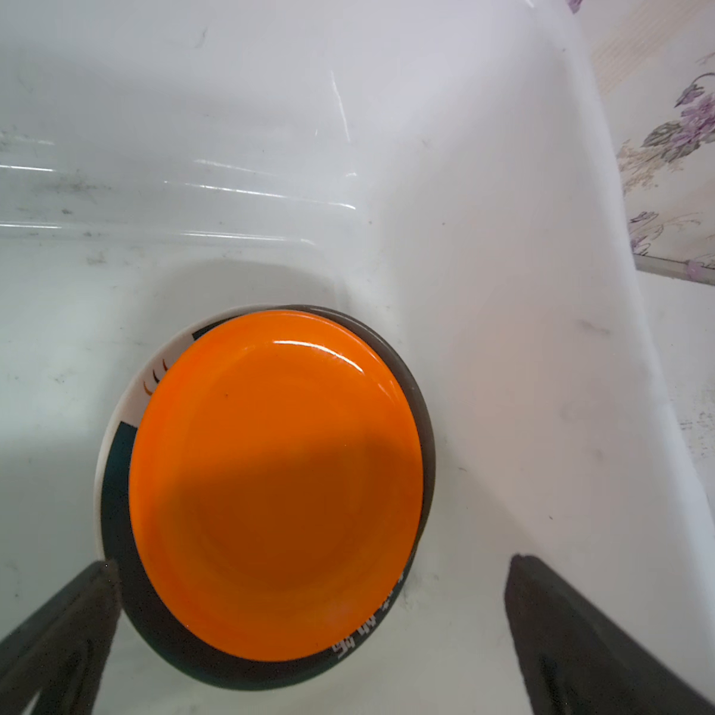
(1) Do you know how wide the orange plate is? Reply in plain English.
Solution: I'd say 14.7 cm.
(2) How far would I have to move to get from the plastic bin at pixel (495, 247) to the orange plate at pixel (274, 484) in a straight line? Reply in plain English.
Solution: Just about 15.7 cm.
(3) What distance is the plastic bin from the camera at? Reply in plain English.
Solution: It's about 20.2 cm away.
